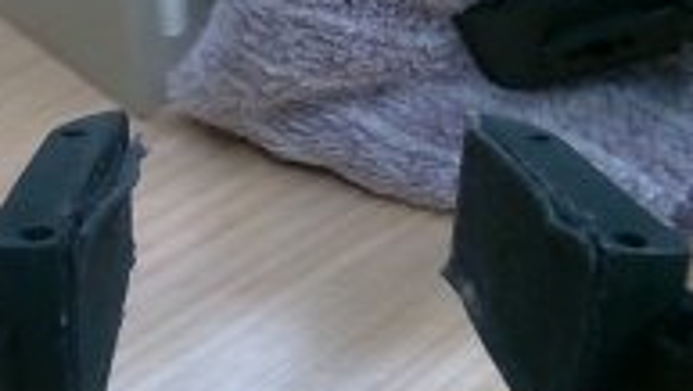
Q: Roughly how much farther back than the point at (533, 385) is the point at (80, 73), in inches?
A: 4.6 in
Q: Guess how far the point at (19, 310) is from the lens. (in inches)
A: 2.7 in
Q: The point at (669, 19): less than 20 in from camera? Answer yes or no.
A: yes
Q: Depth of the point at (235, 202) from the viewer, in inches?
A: 7.2 in
